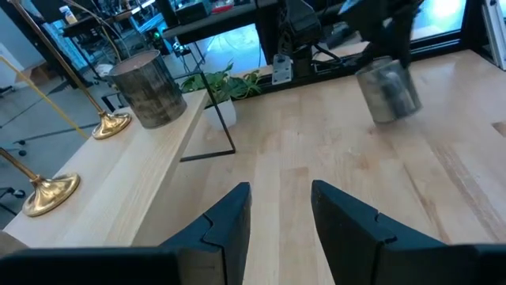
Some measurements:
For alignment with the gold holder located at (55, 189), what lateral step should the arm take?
Left by 9.8 inches
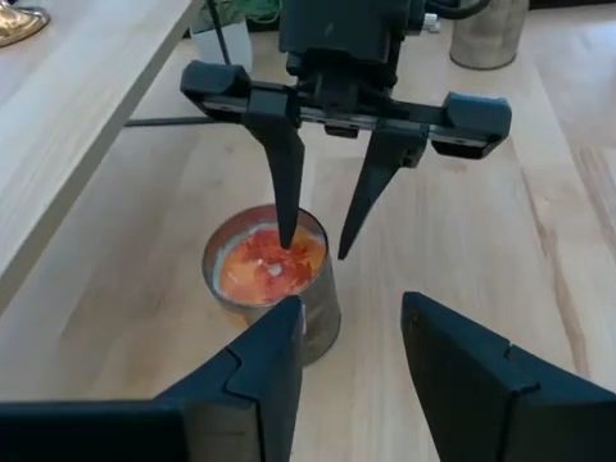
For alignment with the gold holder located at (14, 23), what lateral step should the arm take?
Left by 9.9 inches
